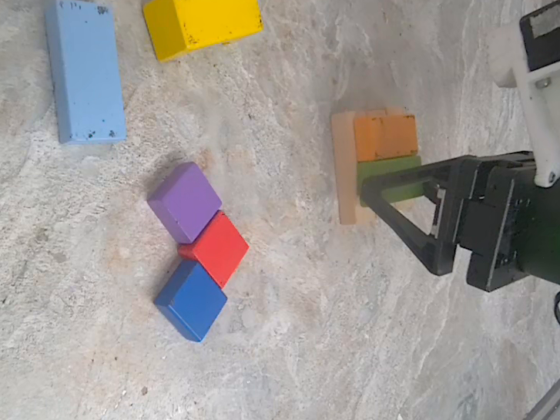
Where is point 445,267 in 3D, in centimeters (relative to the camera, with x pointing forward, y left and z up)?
(32.6, -9.7, -3.4)

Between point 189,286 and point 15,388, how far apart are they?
9.5 cm

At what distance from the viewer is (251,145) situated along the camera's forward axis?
325mm

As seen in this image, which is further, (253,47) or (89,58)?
(253,47)

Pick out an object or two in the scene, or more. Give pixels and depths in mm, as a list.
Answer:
- tower [380, 135]: 381 mm

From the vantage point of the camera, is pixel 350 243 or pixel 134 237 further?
pixel 350 243

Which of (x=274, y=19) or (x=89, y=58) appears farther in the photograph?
(x=274, y=19)

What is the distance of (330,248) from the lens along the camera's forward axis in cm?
37.8

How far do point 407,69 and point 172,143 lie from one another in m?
0.26

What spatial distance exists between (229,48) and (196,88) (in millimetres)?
37

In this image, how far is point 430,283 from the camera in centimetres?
47.6

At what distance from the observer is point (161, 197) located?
26.4 cm

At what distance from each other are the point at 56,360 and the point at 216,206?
0.11 meters

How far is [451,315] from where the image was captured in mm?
503

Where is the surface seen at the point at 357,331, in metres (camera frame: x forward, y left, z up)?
(0.399, -0.056, -0.087)

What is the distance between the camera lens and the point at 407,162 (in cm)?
39.7

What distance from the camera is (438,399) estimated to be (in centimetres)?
48.1

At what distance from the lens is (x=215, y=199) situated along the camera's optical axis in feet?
0.93
